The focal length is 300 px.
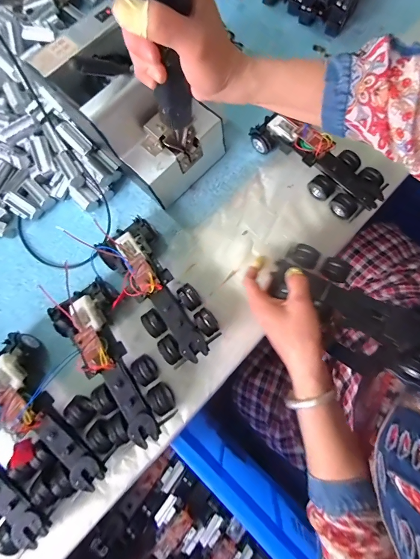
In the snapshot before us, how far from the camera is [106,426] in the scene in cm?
36.5

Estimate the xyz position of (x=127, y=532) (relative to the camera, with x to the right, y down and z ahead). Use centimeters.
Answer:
(-12.7, 39.2, 53.8)

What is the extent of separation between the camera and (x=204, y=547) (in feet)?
1.701

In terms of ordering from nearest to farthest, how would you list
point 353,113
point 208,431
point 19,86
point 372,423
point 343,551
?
point 353,113, point 343,551, point 372,423, point 19,86, point 208,431

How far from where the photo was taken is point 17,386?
36.3 centimetres

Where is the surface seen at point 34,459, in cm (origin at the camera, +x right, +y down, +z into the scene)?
(-18.7, 18.8, 36.3)

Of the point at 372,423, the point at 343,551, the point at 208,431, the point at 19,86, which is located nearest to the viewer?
the point at 343,551

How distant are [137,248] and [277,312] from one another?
7.54 inches

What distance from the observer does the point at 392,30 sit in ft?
1.612

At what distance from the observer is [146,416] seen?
1.150 ft

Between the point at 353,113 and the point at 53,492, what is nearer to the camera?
the point at 353,113

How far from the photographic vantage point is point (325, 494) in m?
0.293

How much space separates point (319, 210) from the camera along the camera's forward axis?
15.20 inches

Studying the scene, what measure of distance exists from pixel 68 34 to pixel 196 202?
0.242 m

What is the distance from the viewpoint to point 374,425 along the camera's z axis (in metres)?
0.319

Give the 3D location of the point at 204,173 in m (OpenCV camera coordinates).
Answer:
(-0.006, -0.160, 0.416)

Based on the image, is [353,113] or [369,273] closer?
[353,113]

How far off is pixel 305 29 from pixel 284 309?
1.524 ft

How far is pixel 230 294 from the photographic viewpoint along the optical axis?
38.6cm

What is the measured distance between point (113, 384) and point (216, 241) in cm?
21.0

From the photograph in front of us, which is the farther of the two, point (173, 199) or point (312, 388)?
point (173, 199)

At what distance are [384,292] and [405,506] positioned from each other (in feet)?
1.043

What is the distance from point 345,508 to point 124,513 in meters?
0.392
